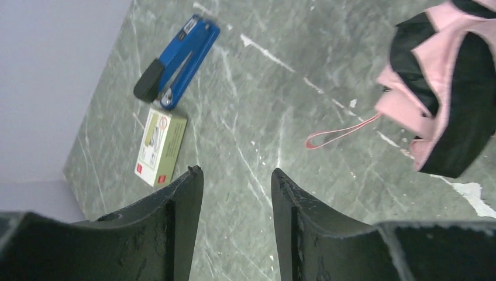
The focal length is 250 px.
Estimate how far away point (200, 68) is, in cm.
38.1
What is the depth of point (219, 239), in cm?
35.6
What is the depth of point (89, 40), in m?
0.478
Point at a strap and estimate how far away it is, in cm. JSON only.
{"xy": [358, 126], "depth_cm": 26.1}
